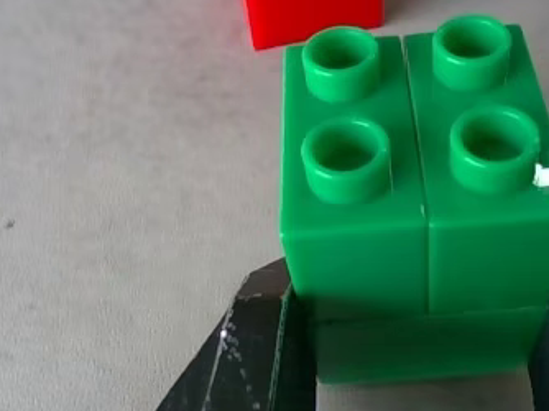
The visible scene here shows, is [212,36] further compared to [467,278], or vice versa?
[212,36]

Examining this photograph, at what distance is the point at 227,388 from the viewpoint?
7.1 centimetres

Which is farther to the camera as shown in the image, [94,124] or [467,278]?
[94,124]

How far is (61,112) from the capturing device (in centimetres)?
14.7

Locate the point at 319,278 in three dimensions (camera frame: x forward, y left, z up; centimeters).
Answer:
(8.1, -0.6, -0.9)

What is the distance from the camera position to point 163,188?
128mm

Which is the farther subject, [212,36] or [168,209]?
[212,36]

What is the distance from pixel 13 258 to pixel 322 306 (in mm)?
65

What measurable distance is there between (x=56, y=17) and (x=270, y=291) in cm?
11.7

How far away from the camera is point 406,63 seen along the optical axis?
86 mm

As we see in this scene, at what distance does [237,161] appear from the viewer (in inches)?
5.13

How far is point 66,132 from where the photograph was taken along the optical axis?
14.3cm

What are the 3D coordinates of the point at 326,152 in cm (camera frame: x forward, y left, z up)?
(7.8, -0.6, 0.6)

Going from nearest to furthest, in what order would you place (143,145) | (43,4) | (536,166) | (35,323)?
(536,166) → (35,323) → (143,145) → (43,4)

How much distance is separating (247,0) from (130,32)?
34 mm

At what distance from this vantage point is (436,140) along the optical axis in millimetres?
77

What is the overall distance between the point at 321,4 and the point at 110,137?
2.15 inches

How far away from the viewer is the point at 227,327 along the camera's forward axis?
0.266 ft

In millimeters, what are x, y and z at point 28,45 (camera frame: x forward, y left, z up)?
(165, 58, 38)

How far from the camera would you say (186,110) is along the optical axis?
0.142 meters

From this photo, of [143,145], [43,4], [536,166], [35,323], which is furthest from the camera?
[43,4]

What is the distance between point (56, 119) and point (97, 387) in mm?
67
